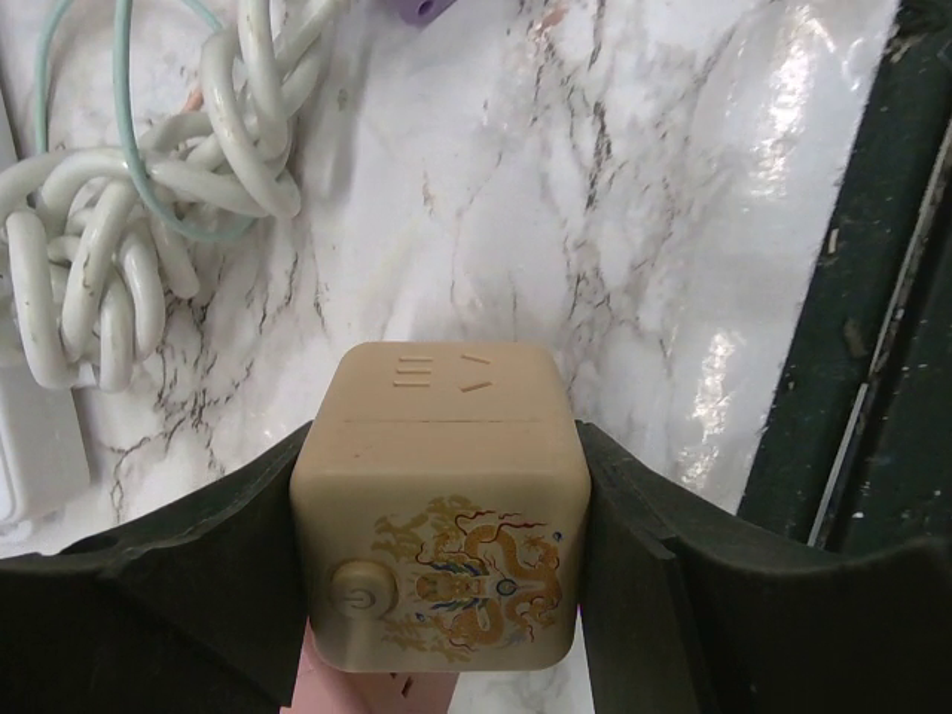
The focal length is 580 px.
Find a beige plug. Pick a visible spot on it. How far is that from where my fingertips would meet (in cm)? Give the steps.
Where the fingertips would meet: at (454, 437), depth ≈ 14.9 cm
Beige plug: at (441, 484), depth ≈ 10.2 cm
Ahead = object depth − fingertip depth = 10.2 − 14.9 = -4.7 cm
Right of the fingertips ≈ 0.0 cm
Down from the fingertips ≈ 0.2 cm
Distance = √(ahead² + right² + down²) = √((-4.7)² + 0.0² + 0.2²) = 4.7 cm
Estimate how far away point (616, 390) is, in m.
0.179
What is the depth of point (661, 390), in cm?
17.6
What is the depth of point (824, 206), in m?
0.162
